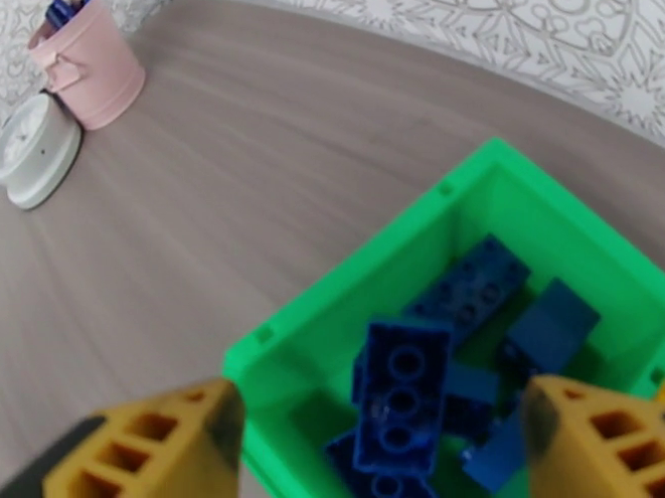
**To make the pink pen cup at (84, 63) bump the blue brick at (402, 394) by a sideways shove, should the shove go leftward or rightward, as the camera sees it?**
rightward

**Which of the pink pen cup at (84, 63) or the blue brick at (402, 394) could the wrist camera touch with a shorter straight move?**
the blue brick

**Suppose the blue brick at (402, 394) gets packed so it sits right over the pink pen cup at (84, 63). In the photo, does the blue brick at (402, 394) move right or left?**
left

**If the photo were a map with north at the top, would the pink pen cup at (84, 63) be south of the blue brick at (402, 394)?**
no

